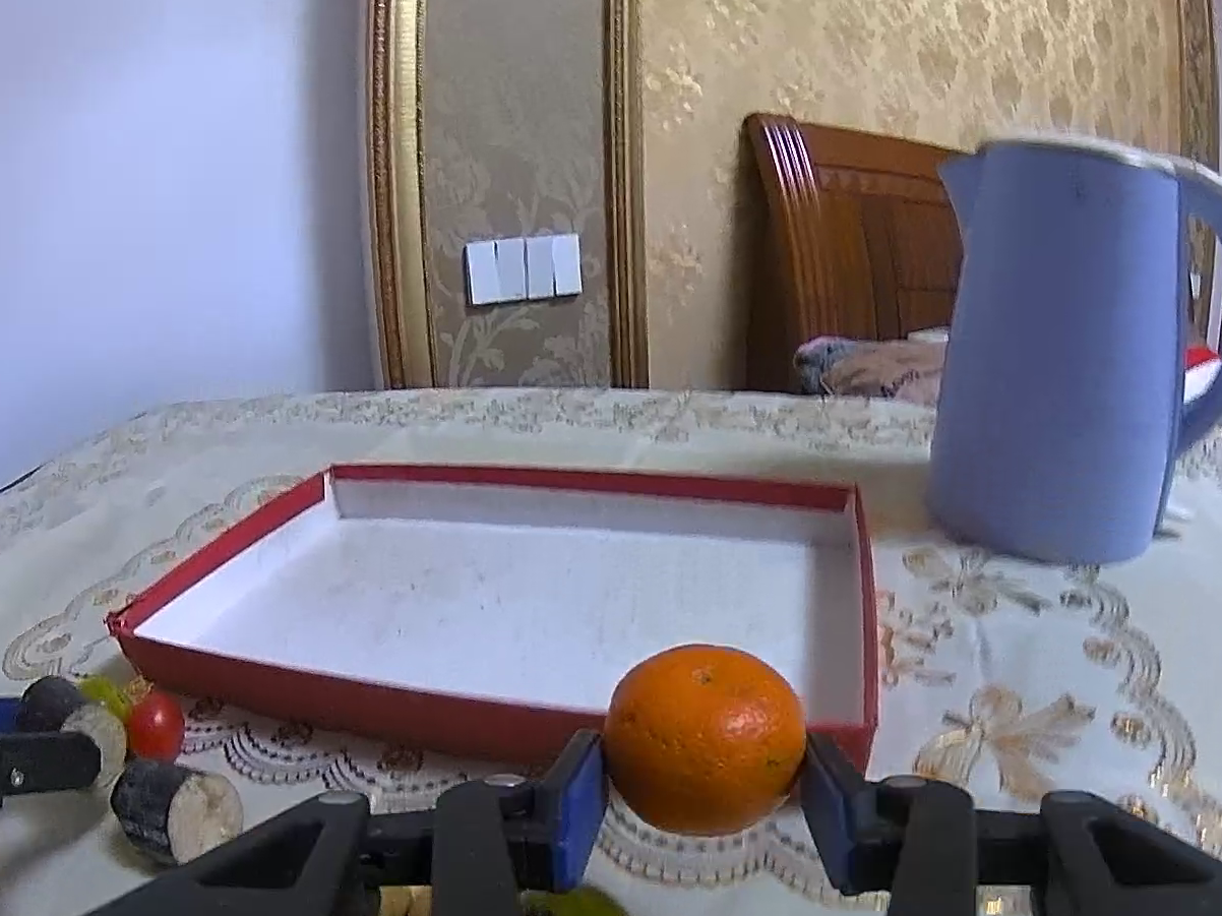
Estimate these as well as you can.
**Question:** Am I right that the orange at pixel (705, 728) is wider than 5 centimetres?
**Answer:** No

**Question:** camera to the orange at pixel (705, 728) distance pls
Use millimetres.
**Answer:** 128 millimetres

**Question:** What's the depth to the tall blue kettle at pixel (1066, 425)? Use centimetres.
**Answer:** 36.7 centimetres

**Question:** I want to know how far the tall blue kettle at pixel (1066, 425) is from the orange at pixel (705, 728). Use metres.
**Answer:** 0.324 metres

